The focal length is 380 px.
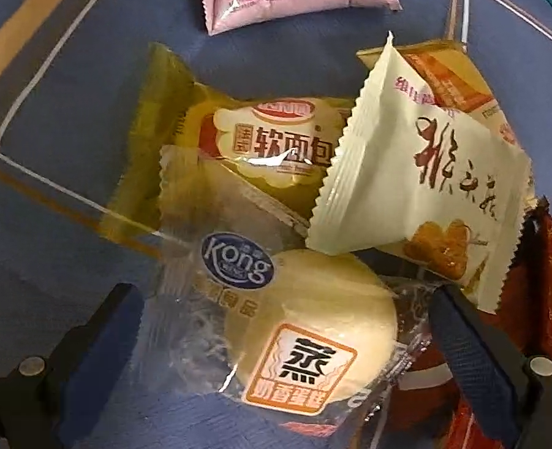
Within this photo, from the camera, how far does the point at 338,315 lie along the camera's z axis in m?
0.10

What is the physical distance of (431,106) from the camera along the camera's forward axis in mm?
101

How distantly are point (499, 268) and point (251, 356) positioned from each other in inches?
3.84

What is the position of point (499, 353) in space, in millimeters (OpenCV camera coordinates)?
(53, 32, 75)

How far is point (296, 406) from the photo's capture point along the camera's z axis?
10.4 centimetres

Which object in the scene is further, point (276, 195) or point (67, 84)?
point (67, 84)

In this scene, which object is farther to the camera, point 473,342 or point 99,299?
point 99,299

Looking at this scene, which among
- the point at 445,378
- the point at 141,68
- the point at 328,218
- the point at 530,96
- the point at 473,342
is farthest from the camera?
the point at 530,96

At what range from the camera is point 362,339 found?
10.6 cm

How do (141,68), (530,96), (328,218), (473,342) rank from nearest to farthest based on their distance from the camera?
(473,342)
(328,218)
(141,68)
(530,96)

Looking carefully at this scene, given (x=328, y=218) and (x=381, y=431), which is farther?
(x=381, y=431)

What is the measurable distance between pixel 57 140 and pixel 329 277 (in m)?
0.13

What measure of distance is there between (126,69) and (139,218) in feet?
0.23

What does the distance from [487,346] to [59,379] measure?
0.318ft

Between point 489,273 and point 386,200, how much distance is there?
0.06 meters

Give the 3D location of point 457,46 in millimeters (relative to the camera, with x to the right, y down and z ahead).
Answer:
(86, -81, 148)

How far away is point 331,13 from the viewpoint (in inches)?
6.90

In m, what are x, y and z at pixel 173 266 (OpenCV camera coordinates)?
(-0.029, 0.012, 0.103)

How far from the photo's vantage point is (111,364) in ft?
0.28

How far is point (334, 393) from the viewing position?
0.11 m

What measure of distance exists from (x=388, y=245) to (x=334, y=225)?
0.02m

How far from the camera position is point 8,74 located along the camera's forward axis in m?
0.14

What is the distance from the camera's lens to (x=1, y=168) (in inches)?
5.36
